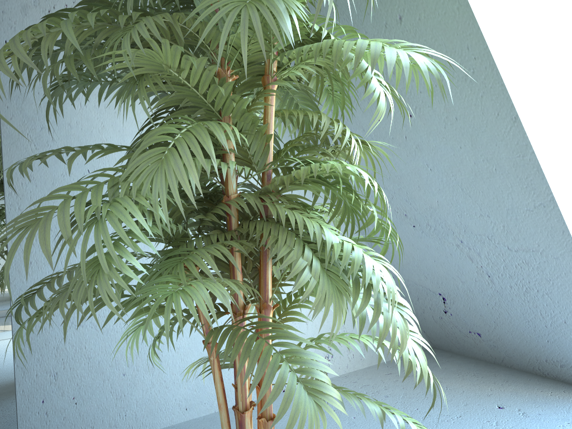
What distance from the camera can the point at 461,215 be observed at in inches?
82.1

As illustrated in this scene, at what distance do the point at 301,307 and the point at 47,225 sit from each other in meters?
0.61

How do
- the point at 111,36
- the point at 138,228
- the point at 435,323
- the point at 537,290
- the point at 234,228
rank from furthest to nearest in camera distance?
the point at 435,323 → the point at 537,290 → the point at 234,228 → the point at 111,36 → the point at 138,228

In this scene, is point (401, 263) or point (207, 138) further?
point (401, 263)

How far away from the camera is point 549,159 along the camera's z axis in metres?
1.70

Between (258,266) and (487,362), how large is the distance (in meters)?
2.09

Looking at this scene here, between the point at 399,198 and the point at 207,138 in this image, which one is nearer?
the point at 207,138

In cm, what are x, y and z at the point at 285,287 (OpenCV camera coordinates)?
(0, 36, 243)

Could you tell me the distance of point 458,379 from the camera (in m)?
2.48

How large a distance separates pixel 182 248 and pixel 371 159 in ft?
1.92

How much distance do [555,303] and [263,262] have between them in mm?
1551

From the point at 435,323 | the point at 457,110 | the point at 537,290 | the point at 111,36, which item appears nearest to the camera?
the point at 111,36

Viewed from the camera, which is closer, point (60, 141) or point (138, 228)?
point (138, 228)

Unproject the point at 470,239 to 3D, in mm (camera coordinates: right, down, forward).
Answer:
(800, 108, 2146)

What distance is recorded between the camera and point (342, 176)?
41.2 inches

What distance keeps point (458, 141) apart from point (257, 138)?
1.06 metres

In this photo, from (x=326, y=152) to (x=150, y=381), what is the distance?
137cm

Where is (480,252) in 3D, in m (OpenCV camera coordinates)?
(0.85, 0.16, 2.16)

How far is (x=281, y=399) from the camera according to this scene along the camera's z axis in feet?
7.65

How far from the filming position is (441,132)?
1858mm

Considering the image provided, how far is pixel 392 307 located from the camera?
828 mm

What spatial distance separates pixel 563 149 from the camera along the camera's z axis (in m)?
1.75

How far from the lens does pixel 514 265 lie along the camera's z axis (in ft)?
6.79
